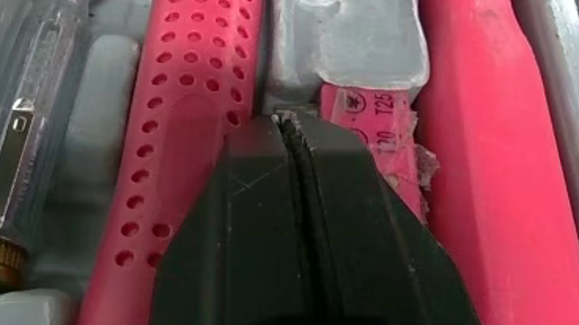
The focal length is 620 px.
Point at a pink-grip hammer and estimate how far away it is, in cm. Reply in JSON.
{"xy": [499, 211], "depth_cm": 9.3}
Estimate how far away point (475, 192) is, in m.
0.096
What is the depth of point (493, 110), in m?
0.104
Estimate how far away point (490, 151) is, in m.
0.099
